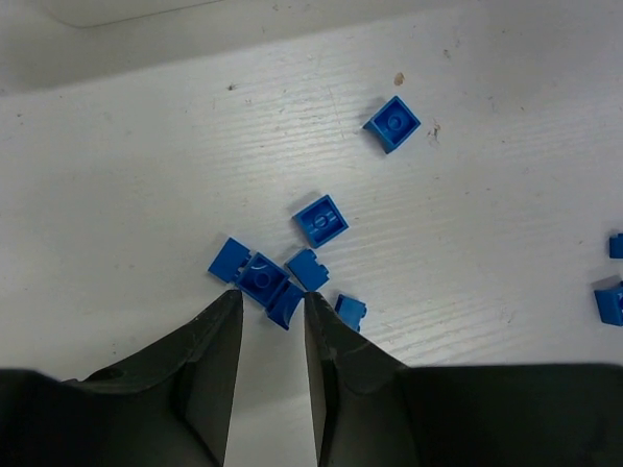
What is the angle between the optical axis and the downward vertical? 9 degrees
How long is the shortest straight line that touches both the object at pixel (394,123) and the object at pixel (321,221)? 31 millimeters
